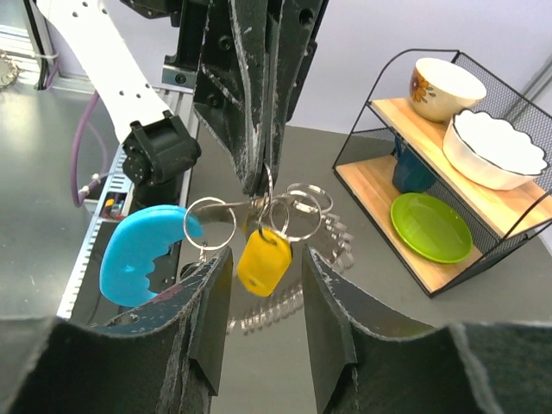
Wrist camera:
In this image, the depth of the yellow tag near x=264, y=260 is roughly 14.8 centimeters.
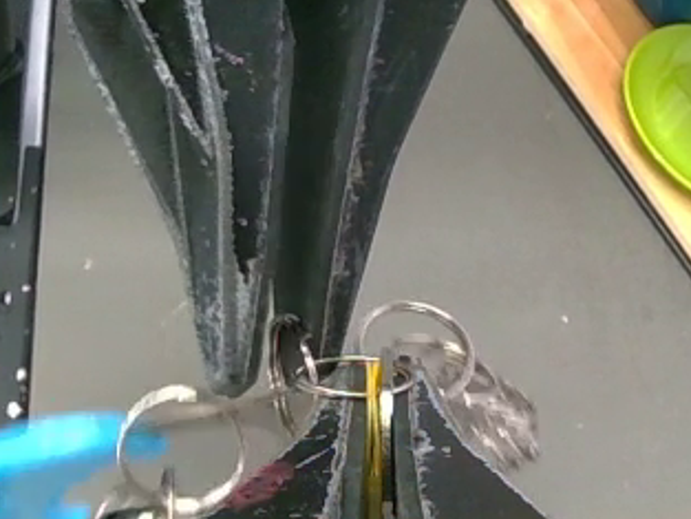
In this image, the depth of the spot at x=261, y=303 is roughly 13.6 centimeters.
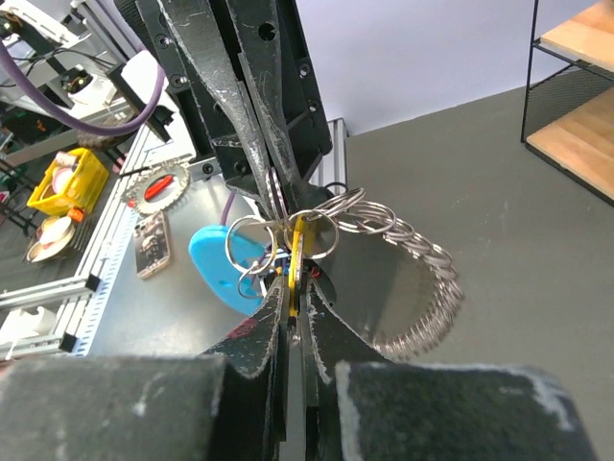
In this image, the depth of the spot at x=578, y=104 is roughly 54.4 centimeters.
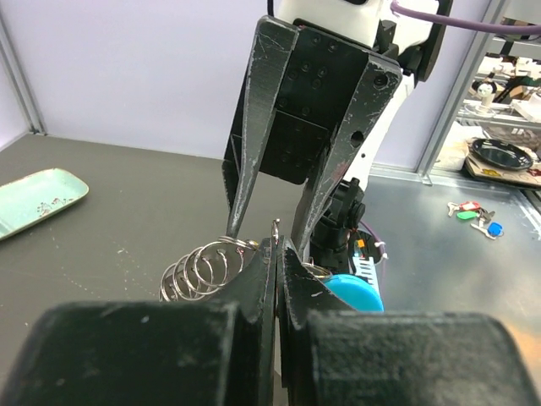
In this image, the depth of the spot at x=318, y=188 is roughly 18.4 centimeters.
